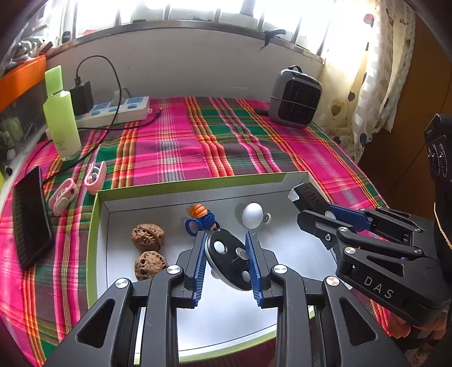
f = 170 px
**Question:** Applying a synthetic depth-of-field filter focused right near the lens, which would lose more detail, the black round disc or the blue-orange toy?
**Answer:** The blue-orange toy

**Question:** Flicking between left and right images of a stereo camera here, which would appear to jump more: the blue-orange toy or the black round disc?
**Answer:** The black round disc

